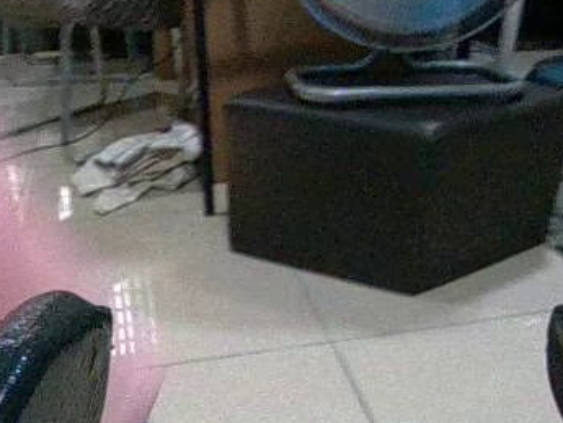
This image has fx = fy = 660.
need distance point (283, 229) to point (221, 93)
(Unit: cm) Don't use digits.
thirty-four centimetres
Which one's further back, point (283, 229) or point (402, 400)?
point (283, 229)
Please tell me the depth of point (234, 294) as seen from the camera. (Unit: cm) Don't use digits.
ninety-five centimetres
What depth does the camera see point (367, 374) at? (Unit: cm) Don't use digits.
eighty-two centimetres
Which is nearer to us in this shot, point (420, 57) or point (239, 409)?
point (239, 409)
